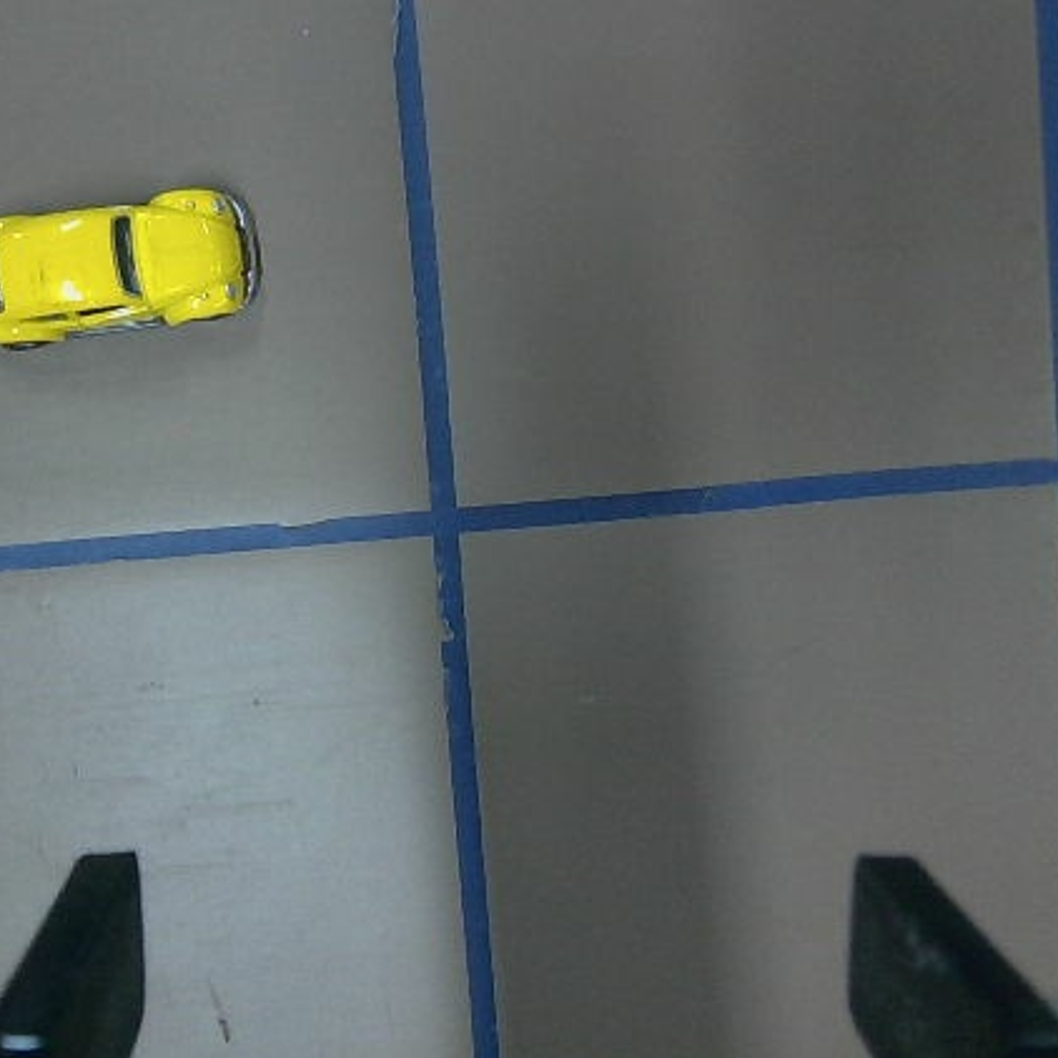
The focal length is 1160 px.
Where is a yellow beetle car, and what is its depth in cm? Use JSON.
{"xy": [31, 279], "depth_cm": 41.5}
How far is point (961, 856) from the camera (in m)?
0.456
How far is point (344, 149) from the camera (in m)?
0.446
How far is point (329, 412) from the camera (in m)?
0.451
